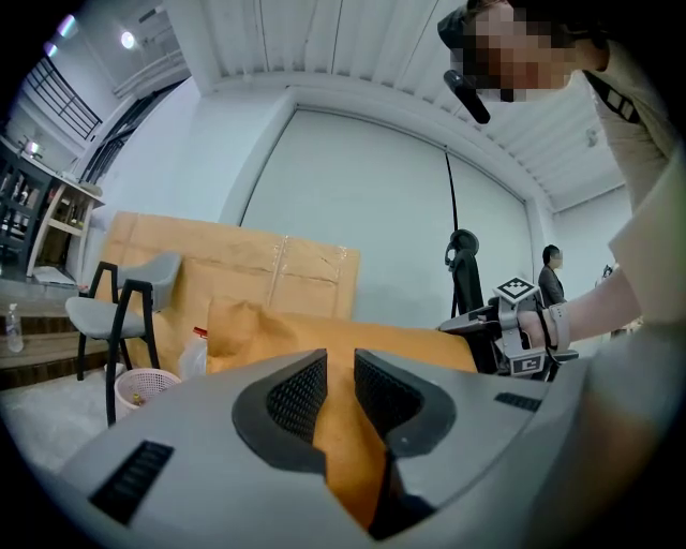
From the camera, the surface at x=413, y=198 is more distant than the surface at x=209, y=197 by 16.9 inches.
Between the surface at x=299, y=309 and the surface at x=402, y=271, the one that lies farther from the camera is the surface at x=402, y=271.
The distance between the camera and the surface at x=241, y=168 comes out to 34.2 inches.
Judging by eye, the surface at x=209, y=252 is 28.4 inches from the camera.
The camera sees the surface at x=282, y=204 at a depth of 42.5 inches.
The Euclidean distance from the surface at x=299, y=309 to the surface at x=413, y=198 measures 48.7 inches.
